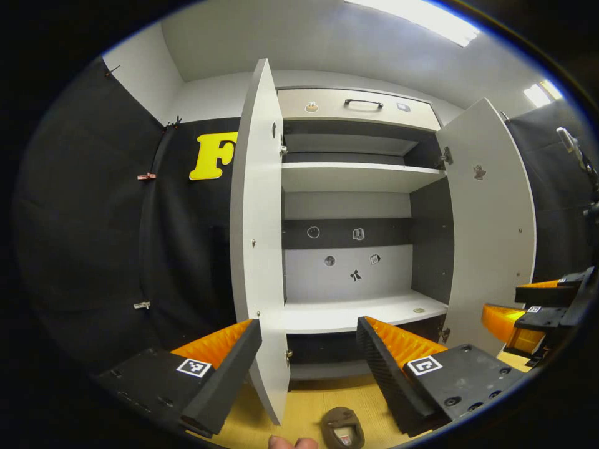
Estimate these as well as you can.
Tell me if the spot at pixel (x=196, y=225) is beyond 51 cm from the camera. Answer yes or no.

Yes

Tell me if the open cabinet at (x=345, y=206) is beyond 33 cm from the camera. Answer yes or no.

Yes

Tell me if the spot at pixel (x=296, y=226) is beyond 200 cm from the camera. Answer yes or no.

No

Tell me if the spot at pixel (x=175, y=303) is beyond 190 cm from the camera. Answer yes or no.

No

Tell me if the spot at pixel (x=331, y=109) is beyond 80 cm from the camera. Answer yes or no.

No

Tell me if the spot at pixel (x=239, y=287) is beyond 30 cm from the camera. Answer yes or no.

No

